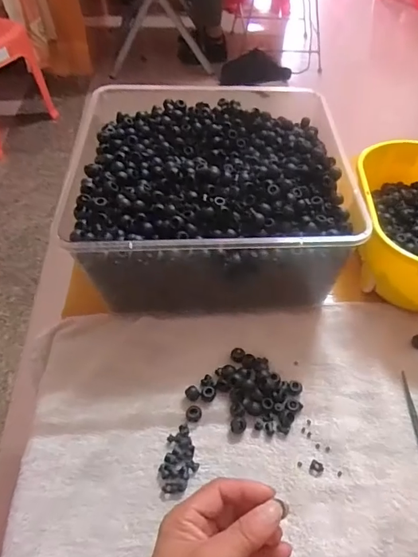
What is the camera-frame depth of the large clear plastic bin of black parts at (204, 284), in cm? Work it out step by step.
Edge pixels: (50, 228), (371, 228)
Physical size parallel to the image plane ≈ 39.4 cm
Size in pixels = 371 - 50 = 321 px
Focal length ≈ 440 px
Depth = focal length · physical size / size in pixels = 440 · 39.4 / 321 = 54.0 cm
